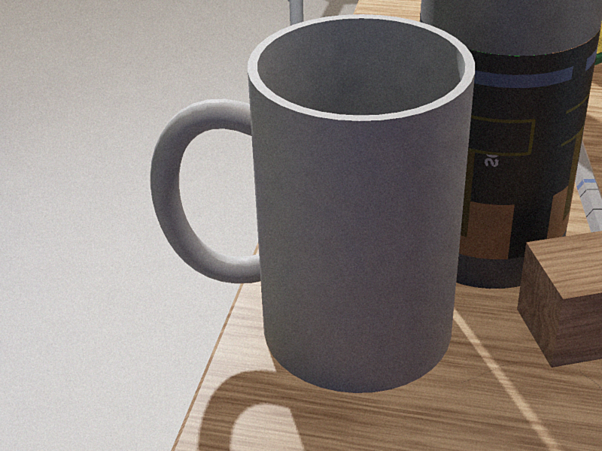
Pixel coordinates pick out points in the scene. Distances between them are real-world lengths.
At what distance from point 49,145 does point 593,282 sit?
1.683 metres

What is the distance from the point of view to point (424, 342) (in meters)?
0.349

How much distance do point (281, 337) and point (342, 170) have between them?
0.083 m

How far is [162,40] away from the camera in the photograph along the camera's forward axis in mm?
2270

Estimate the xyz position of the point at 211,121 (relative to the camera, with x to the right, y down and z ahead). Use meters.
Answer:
(-0.029, -0.034, 0.326)

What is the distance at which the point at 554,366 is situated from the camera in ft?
1.184

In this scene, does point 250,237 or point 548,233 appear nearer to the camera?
point 548,233

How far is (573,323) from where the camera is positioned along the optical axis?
1.147 feet

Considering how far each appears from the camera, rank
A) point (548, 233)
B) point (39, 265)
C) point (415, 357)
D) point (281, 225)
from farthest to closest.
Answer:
1. point (39, 265)
2. point (548, 233)
3. point (415, 357)
4. point (281, 225)

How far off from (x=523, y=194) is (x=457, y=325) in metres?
0.055

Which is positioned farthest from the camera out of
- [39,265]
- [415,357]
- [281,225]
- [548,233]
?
[39,265]

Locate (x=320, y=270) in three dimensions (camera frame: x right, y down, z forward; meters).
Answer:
(0.006, 0.015, 0.324)

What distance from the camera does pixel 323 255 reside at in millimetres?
319

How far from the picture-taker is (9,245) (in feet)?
5.469

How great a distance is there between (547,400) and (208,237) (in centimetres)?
134.6

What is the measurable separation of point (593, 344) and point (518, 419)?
0.042 m

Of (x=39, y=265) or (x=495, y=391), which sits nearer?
(x=495, y=391)

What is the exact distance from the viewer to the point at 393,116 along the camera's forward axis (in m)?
0.288

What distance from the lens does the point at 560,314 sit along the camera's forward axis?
0.346m

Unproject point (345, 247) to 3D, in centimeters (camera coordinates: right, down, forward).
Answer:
(1.4, 0.7, 31.5)

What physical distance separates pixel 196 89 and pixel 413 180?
1.814 meters

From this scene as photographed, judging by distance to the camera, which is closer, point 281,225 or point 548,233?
point 281,225

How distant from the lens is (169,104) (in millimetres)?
2035
